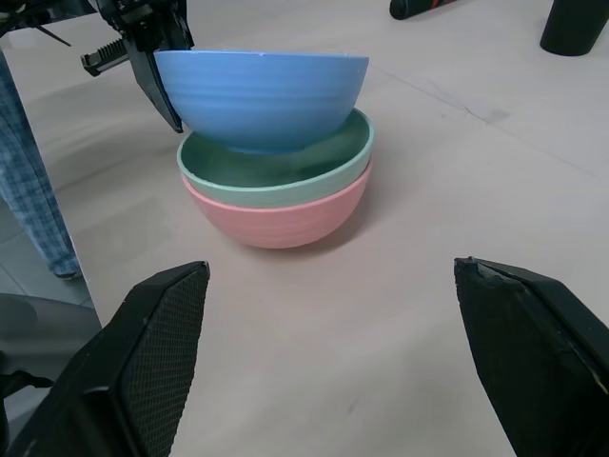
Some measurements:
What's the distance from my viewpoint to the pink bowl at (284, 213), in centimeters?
21.3
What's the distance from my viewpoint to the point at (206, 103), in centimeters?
20.0
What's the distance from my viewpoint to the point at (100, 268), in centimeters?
29.0
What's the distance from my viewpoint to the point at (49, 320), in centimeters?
43.3
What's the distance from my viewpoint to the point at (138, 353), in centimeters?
6.1
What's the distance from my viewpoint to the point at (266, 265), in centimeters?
27.8
